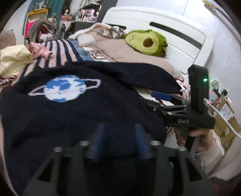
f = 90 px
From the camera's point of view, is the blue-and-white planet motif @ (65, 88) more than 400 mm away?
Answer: No.
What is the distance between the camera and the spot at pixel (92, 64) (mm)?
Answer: 360 mm.
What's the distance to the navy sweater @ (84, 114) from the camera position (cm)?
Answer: 19.6 cm.
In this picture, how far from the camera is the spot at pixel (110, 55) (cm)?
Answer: 53.5 cm.
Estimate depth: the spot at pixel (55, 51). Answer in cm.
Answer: 50.5 cm.
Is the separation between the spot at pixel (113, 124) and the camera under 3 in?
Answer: No.
